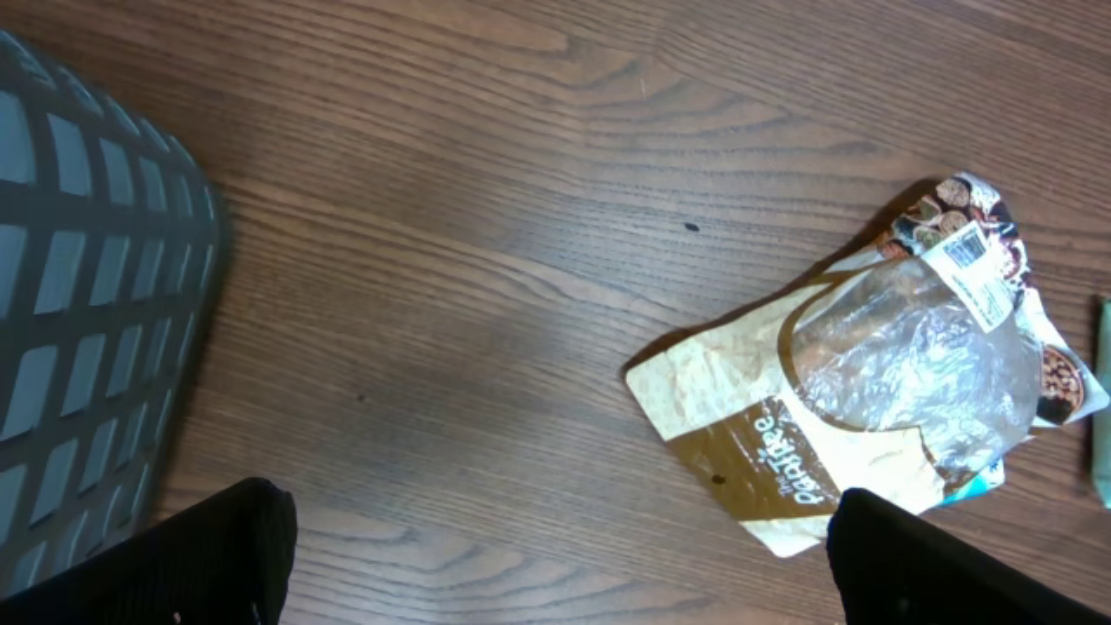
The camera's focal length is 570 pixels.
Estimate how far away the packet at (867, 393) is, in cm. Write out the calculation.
Actual size ≈ 20.3 cm
Endpoints: (709, 488), (1036, 292)
Size in pixels = sqrt((1036 - 709)^2 + (488 - 292)^2) = 381 px
Depth = focal length * actual size / size in pixels = 570 * 20.3 / 381 = 30.4 cm
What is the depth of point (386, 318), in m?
0.305
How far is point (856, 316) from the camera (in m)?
0.286
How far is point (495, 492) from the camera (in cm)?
31.7
